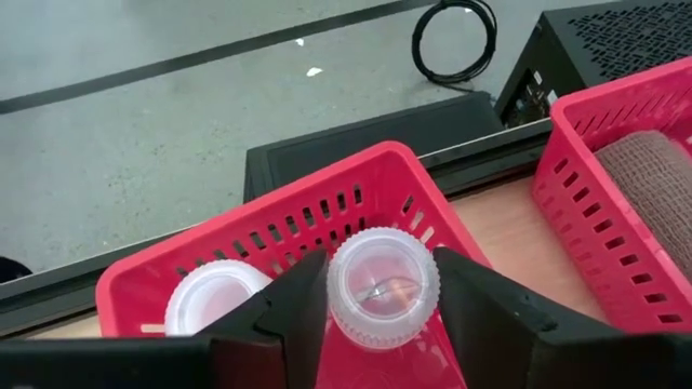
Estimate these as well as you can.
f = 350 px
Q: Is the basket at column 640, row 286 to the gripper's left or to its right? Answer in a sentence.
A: Relative to the end effector, the basket at column 640, row 286 falls on the right.
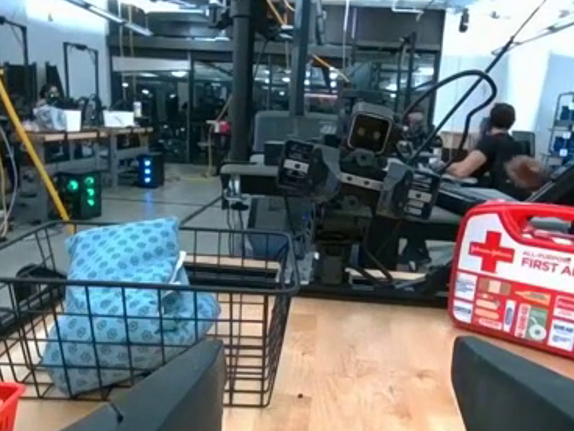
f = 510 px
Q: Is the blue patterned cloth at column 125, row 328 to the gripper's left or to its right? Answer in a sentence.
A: Relative to the end effector, the blue patterned cloth at column 125, row 328 falls on the left.
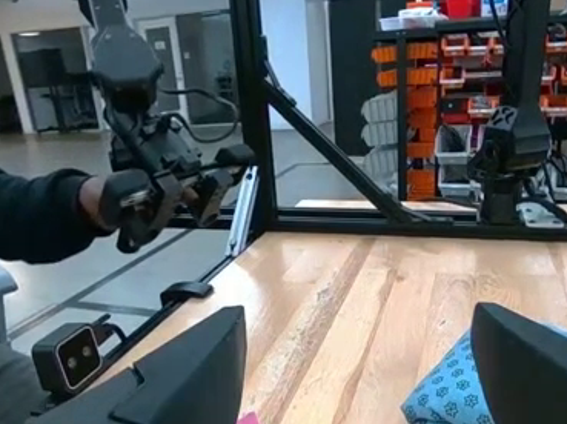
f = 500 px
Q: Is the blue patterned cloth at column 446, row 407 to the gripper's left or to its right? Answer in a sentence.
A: Relative to the end effector, the blue patterned cloth at column 446, row 407 falls on the right.
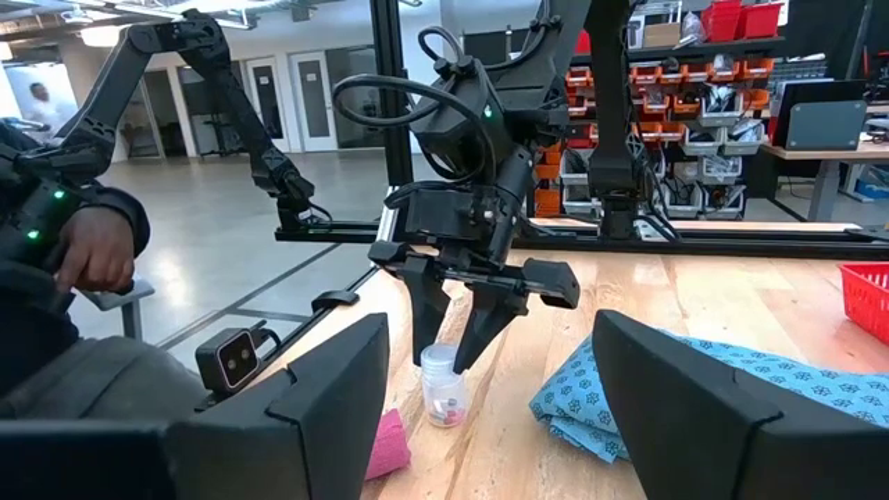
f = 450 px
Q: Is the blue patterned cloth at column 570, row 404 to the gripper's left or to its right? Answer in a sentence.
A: Relative to the end effector, the blue patterned cloth at column 570, row 404 falls on the right.
